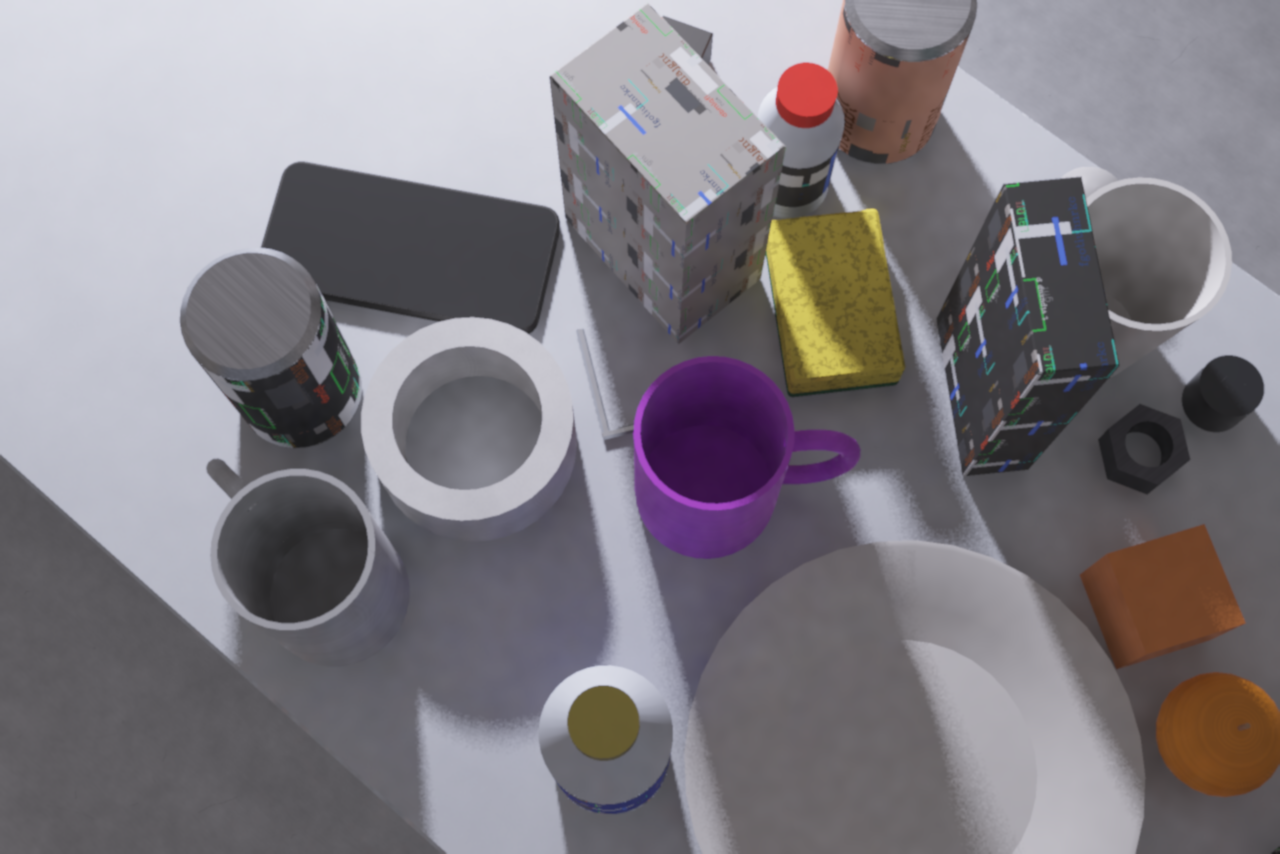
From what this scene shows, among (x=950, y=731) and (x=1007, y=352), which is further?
(x=950, y=731)

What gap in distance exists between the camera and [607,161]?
29.54 inches

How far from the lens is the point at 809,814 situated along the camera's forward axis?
2.601ft

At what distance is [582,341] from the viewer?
864 millimetres

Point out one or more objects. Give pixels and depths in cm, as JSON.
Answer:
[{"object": "cube", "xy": [1161, 596], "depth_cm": 77.6}, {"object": "nut", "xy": [1160, 432], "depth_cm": 84.0}]

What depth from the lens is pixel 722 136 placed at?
0.727m

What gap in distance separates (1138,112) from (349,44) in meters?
1.037

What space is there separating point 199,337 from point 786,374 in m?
0.303

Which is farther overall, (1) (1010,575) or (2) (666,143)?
(1) (1010,575)

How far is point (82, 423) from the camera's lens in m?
0.856

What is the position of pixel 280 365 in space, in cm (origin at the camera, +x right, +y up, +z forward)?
(-16.6, 2.8, 73.8)

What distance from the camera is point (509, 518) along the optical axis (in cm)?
80.7

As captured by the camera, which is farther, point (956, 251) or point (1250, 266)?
point (1250, 266)

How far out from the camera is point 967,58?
5.593ft

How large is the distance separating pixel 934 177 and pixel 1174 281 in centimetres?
15.0

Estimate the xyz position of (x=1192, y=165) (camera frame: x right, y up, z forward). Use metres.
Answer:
(0.575, 0.272, 1.668)

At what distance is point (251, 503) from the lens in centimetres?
74.3

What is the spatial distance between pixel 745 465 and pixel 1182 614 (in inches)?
9.02
